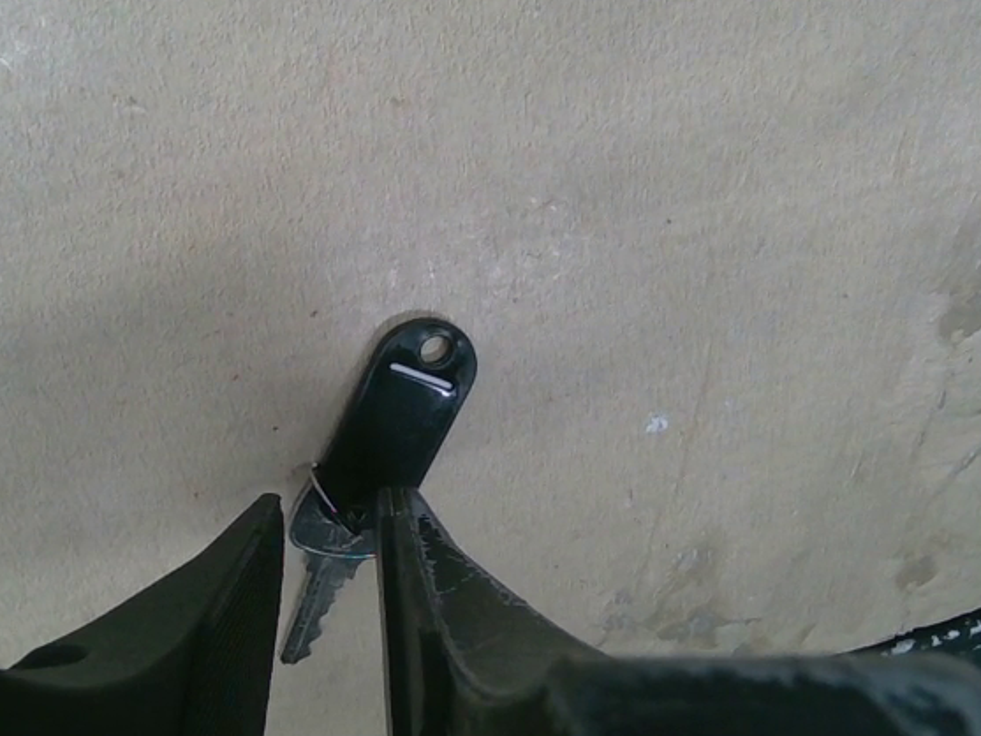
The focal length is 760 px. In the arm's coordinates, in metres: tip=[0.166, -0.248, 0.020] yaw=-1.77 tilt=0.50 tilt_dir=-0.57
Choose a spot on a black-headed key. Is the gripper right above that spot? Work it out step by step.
Black-headed key: at (404, 407)
Spot straight below the gripper: (333, 475)
Offset right in the image ≈ 0.014 m
Offset up in the image ≈ 0.015 m
Image right, in the arm's axes = (cos(yaw), sin(yaw)) = (cos(-1.77), sin(-1.77)) = (-0.198, -0.980)
Image up, in the arm's axes = (-sin(yaw), cos(yaw)) = (0.980, -0.198)
Move = offset right * image right + offset up * image up = 0.014 * (-0.198, -0.980) + 0.015 * (0.980, -0.198) = (0.012, -0.017) m
Goal = tip + move = (0.166, -0.248) + (0.012, -0.017) = (0.178, -0.265) m
Length of the move = sqrt(0.012^2 + (-0.017)^2) = 0.021 m
Lined up (within 0.02 m)? 0.021 >= 0.02, so no
